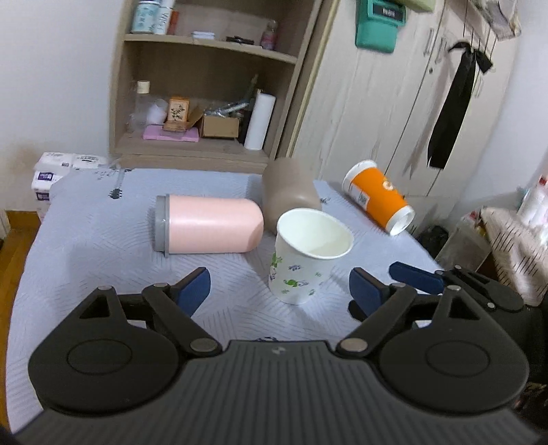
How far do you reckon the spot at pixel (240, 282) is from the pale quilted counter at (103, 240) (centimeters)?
16.4 centimeters

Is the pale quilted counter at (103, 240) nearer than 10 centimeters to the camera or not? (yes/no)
No

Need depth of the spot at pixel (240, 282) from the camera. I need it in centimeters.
Maybe 25.6 centimeters.

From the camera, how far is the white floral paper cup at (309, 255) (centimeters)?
Maybe 20.2 centimeters.

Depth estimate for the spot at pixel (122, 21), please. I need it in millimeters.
Roughly 395 millimeters.

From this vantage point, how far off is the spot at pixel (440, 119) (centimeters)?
69.2 centimeters or so.

